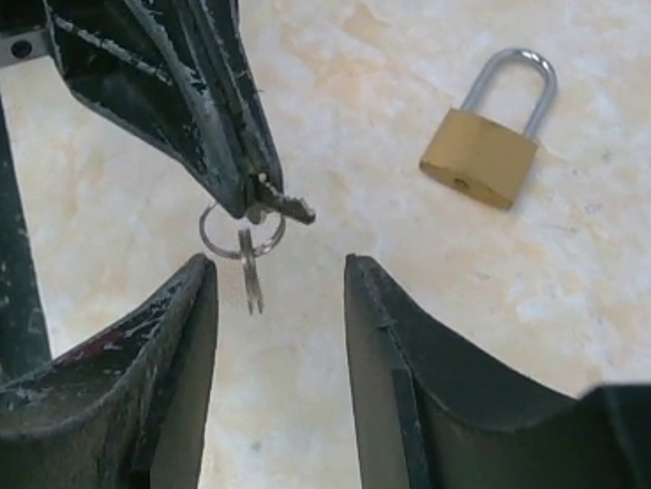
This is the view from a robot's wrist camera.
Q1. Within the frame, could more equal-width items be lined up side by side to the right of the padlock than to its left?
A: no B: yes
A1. A: no

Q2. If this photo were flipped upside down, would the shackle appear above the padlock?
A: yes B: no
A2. B: no

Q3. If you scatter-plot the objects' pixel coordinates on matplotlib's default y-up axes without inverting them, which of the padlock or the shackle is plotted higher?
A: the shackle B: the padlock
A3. B: the padlock

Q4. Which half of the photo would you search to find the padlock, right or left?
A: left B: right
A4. B: right

